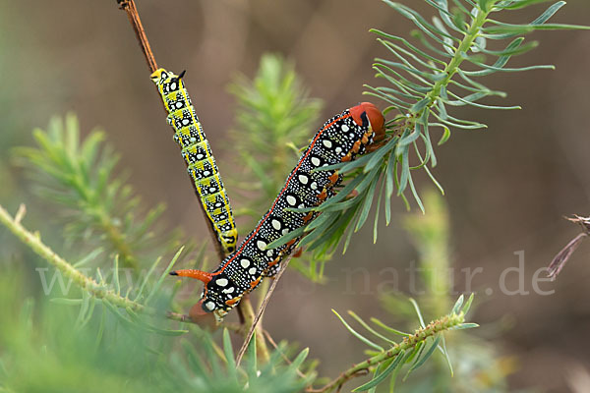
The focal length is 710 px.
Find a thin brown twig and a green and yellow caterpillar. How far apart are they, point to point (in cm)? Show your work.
Thin brown twig: at (261, 311), depth ≈ 17.4 cm
Green and yellow caterpillar: at (198, 154), depth ≈ 20.6 cm
Offset in the image plane ≈ 4.5 cm
Depth offset = 20.6 − 17.4 = 3.2 cm
Straight-line distance = √(offset in the image plane² + depth offset²) = √(4.5² + 3.2²) = 5.5 cm
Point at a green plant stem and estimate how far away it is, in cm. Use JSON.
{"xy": [459, 54], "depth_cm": 16.0}
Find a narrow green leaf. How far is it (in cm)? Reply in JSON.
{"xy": [163, 276], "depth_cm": 16.1}
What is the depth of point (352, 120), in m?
0.20
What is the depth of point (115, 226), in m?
0.23
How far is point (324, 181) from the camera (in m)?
0.20
